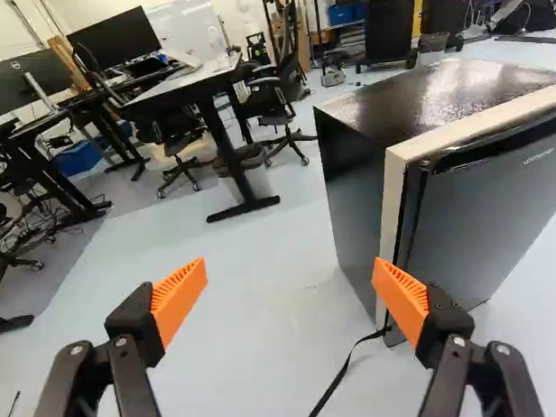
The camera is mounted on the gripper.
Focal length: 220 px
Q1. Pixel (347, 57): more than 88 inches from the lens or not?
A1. Yes

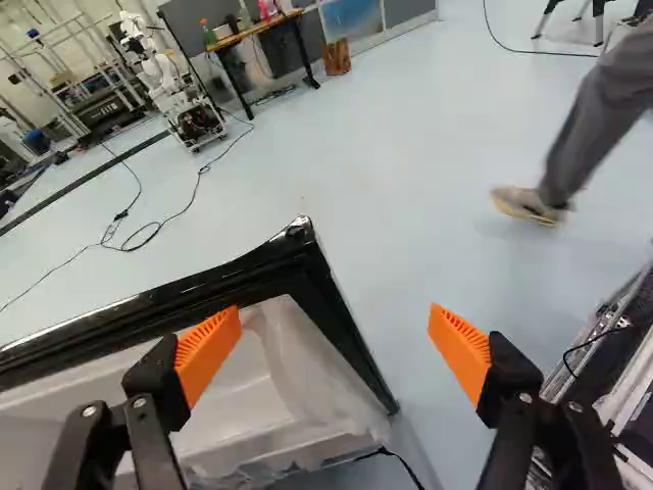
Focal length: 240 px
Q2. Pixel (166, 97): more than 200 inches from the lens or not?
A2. No

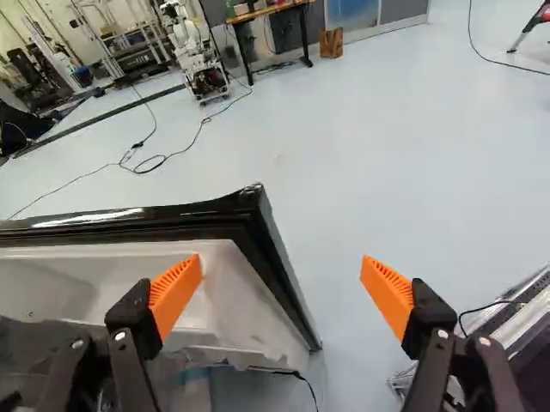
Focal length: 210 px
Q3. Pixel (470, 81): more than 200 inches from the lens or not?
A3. No

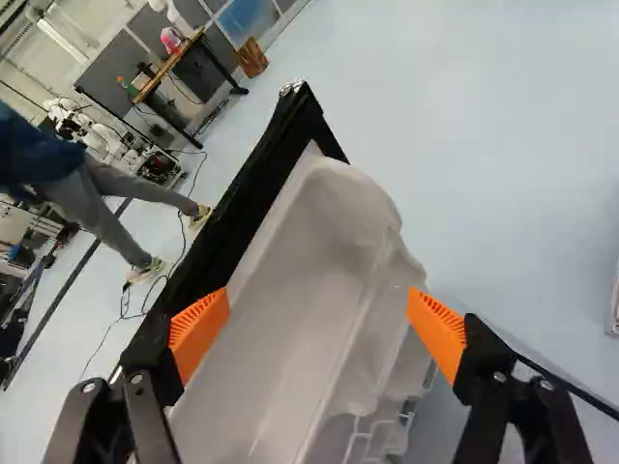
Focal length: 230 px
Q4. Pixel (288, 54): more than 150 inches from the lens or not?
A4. No

